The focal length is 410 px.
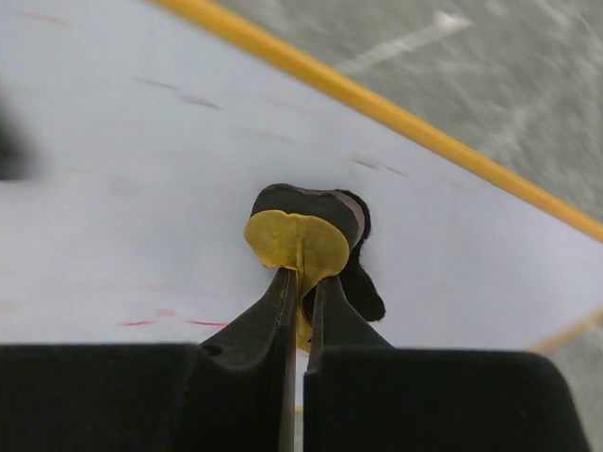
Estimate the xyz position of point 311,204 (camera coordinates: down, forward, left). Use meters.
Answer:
(-0.006, 0.126, -0.003)

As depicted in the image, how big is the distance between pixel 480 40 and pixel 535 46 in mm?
47

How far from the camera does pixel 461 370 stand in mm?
32

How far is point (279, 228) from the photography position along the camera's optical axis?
0.12m

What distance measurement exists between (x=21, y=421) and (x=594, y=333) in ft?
1.39

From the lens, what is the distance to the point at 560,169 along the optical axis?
30.2cm

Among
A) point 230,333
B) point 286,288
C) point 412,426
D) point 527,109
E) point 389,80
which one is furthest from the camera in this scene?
point 527,109

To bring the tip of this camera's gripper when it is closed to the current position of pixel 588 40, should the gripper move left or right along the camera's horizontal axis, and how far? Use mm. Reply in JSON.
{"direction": "right", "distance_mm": 210}

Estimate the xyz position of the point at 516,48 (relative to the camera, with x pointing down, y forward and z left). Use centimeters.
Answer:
(-12.5, 27.7, -15.2)

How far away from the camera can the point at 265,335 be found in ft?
0.27

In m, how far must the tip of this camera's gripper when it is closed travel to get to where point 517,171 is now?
0.22

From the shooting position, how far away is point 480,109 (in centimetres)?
27.9

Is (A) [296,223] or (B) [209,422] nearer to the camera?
(B) [209,422]

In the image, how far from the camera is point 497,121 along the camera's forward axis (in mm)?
284

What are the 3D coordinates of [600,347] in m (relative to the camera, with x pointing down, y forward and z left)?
(0.107, 0.344, -0.265)

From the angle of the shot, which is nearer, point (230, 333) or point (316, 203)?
point (230, 333)

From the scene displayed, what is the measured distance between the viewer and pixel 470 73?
273 mm

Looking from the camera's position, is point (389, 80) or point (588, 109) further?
point (588, 109)

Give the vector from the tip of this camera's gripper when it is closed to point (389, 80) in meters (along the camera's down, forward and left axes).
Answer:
(-0.113, 0.113, -0.054)

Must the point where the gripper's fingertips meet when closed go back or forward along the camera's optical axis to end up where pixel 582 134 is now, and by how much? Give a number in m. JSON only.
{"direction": "forward", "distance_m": 0.152}

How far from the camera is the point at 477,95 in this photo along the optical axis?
0.28 m

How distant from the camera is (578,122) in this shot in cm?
29.9

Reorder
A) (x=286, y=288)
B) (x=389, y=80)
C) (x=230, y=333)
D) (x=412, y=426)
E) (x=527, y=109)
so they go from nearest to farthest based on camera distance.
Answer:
(x=412, y=426) < (x=230, y=333) < (x=286, y=288) < (x=389, y=80) < (x=527, y=109)

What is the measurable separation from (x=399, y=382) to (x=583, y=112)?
0.35 meters

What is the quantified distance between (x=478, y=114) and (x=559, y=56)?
0.08m

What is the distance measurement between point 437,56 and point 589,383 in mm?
316
